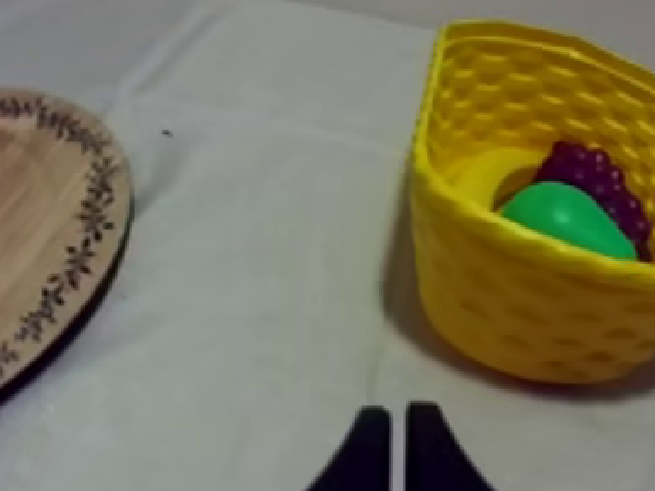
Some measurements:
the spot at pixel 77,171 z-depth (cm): 41
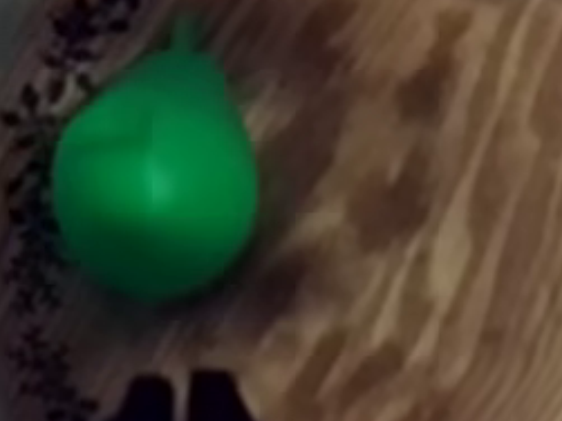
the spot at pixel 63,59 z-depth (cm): 28
